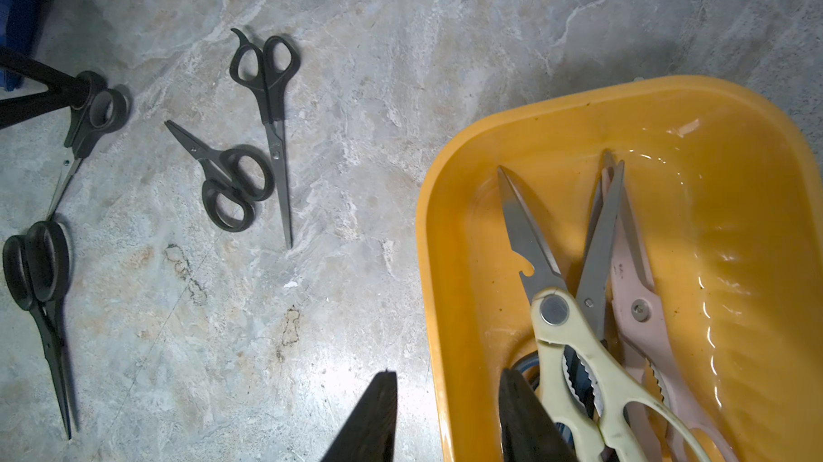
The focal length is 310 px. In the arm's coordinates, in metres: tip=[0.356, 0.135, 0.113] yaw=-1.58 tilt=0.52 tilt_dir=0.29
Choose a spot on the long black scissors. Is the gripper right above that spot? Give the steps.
Long black scissors: at (267, 84)
Where the gripper would land: (469, 308)
Offset right in the image ≈ -0.159 m
Offset up in the image ≈ 0.148 m
Image right, in the arm's axes = (cos(yaw), sin(yaw)) = (cos(-1.58), sin(-1.58)) = (-0.009, -1.000)
Image up, in the arm's axes = (-sin(yaw), cos(yaw)) = (1.000, -0.009)
Move = offset right * image right + offset up * image up = -0.159 * (-0.009, -1.000) + 0.148 * (1.000, -0.009) = (0.149, 0.158) m
New position = tip + move = (0.356, 0.135) + (0.149, 0.158) = (0.505, 0.293) m
Distance to move = sqrt(0.149^2 + 0.158^2) = 0.217 m
Lined up (within 0.02 m)? 0.217 >= 0.02, so no
